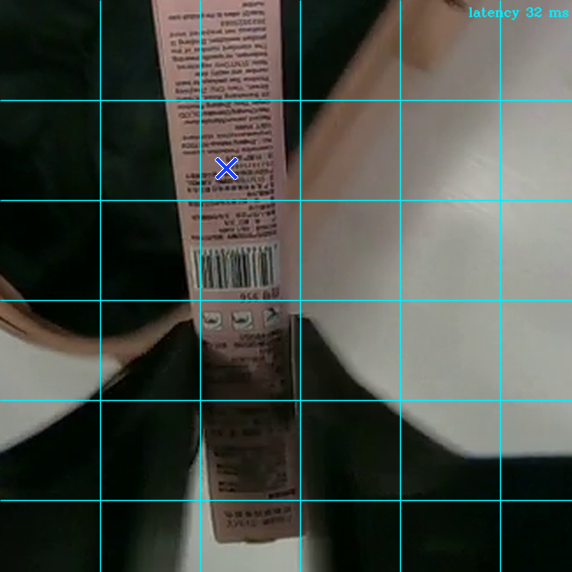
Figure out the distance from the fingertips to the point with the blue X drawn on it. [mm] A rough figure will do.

roughly 41 mm

